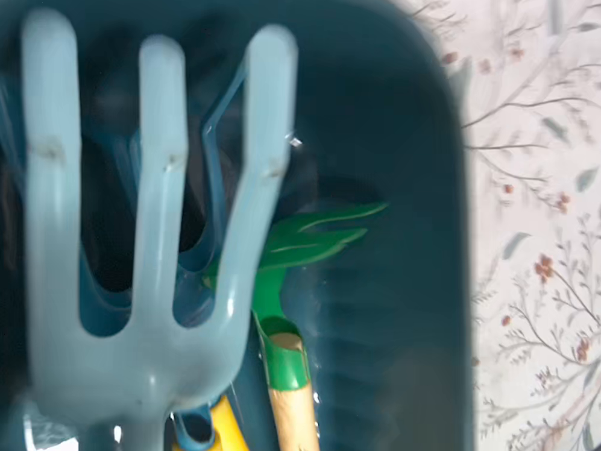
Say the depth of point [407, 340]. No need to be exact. About 0.18 metres.
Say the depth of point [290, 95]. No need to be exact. About 0.11 metres.
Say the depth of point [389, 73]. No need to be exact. About 0.15 metres.
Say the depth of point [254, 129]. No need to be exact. About 0.11 metres.
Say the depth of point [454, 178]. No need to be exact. About 0.16 metres.
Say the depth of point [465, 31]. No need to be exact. About 0.28 metres.
